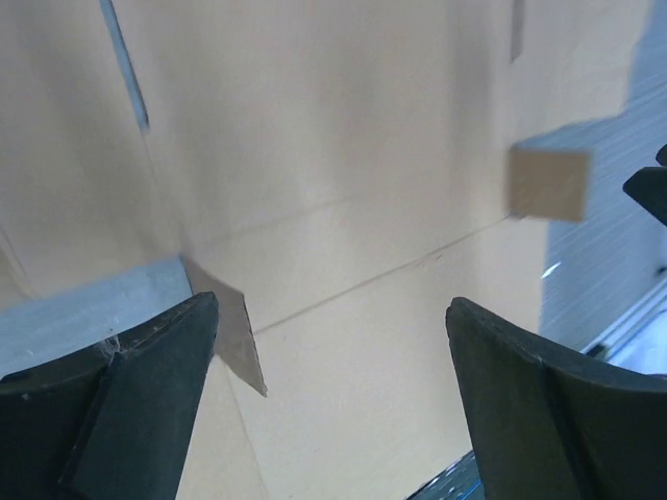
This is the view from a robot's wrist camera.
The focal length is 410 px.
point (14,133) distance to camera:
6.0 in.
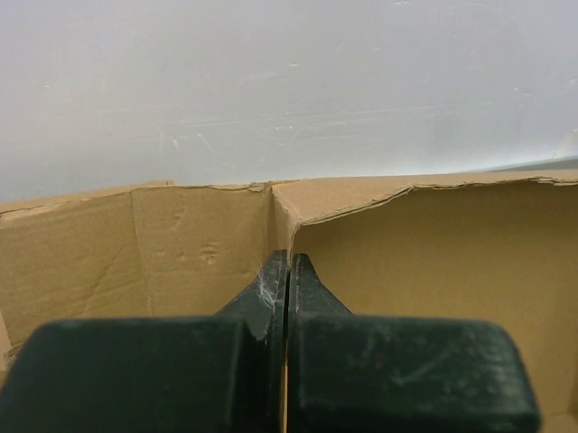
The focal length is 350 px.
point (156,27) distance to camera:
12.6 in.
